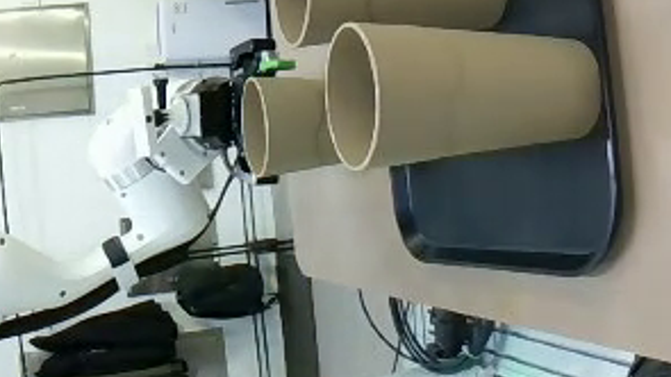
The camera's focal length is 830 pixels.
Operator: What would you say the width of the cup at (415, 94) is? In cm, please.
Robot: 7.0
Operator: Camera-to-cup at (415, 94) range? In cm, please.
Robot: 43.6
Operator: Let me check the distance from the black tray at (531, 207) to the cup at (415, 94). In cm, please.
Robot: 18.7
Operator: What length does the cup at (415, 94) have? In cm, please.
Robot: 17.0
